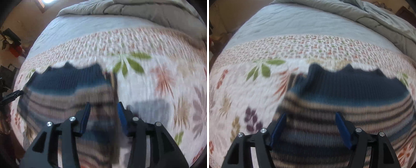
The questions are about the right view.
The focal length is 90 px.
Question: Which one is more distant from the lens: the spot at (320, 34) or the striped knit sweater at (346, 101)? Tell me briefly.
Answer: The spot at (320, 34) is further away.

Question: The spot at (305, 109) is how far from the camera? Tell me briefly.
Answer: That's 0.166 metres.

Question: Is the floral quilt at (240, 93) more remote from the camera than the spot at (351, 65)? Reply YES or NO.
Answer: NO

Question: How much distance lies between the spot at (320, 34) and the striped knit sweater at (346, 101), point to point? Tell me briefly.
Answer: They're about 0.316 metres apart.

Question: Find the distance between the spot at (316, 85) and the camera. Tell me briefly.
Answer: It's 0.196 metres away.

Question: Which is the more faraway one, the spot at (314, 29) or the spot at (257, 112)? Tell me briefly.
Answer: That's the spot at (314, 29).

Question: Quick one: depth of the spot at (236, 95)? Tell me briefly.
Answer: Approximately 0.191 metres.

